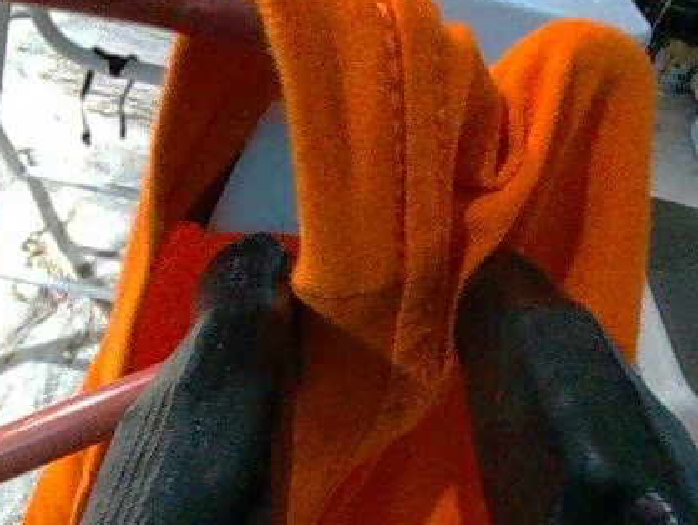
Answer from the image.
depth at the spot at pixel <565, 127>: 9 centimetres
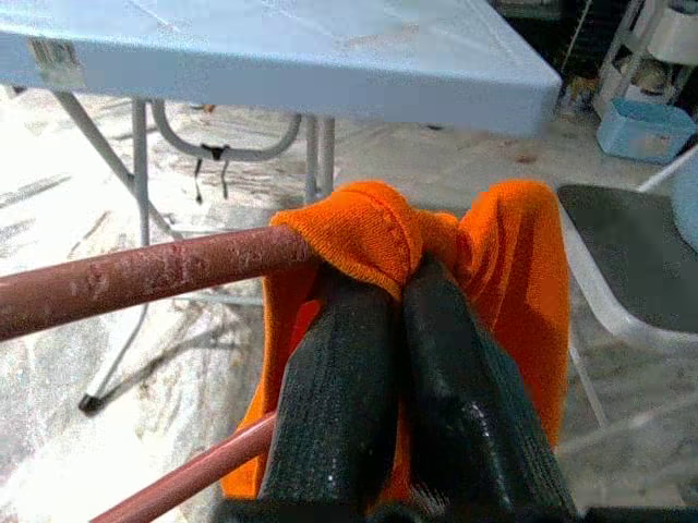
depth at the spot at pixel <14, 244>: 115 centimetres
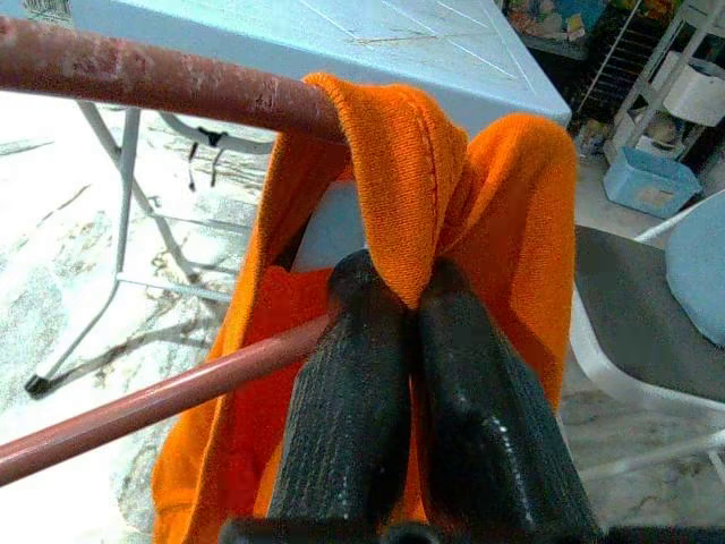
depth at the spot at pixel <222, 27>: 32 centimetres
